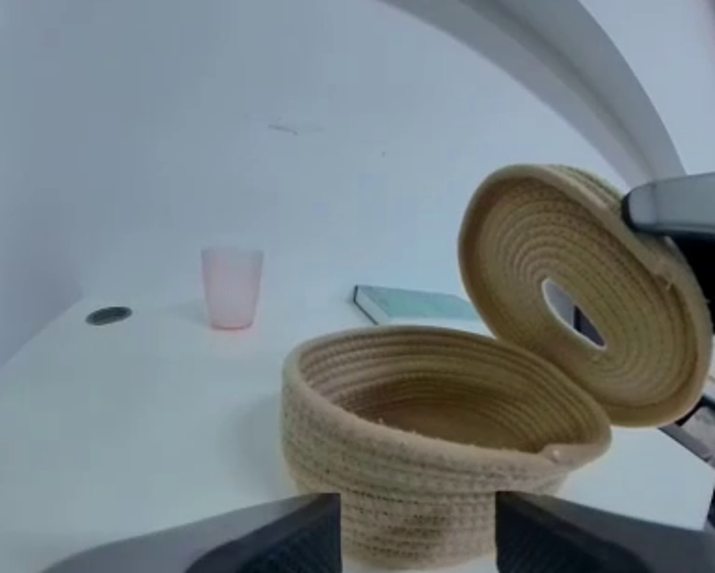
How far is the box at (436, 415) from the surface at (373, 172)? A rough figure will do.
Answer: 17 inches
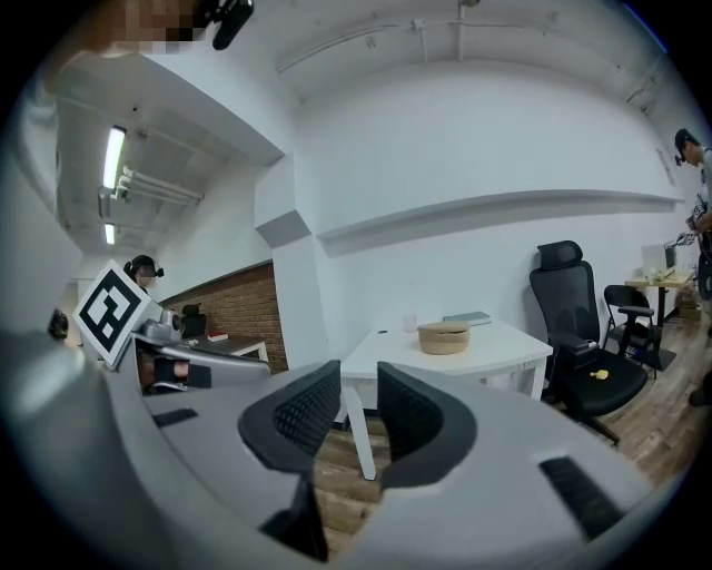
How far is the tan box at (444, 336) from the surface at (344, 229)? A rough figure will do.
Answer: 36 inches
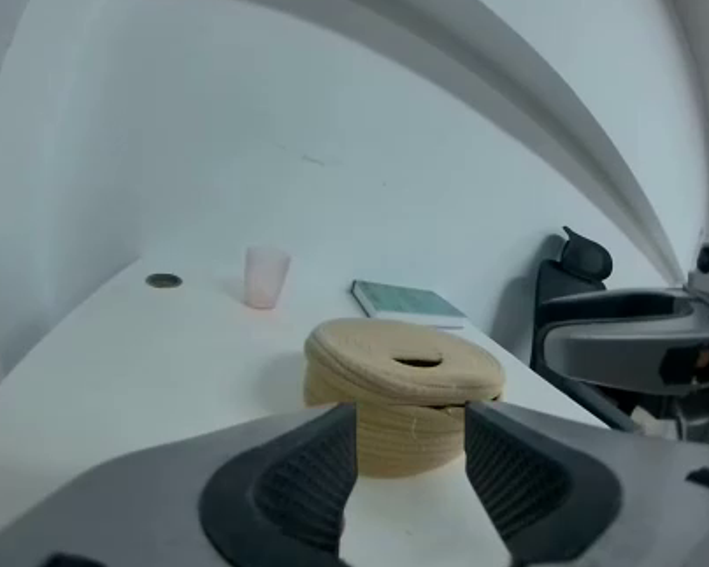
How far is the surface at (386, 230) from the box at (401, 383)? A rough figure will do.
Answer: 20 inches
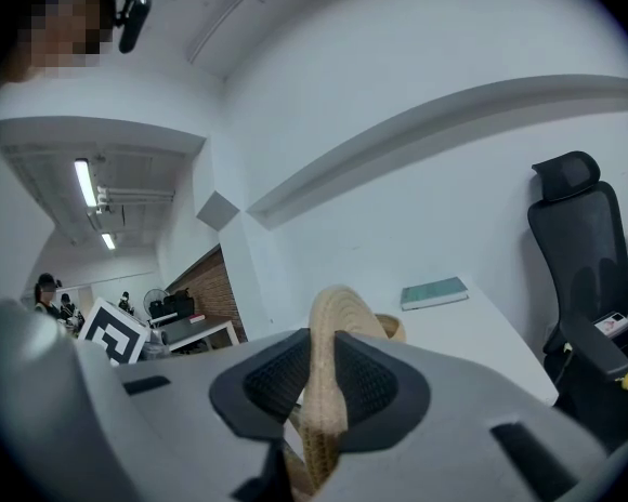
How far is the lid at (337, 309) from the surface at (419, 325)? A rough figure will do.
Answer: 19 inches
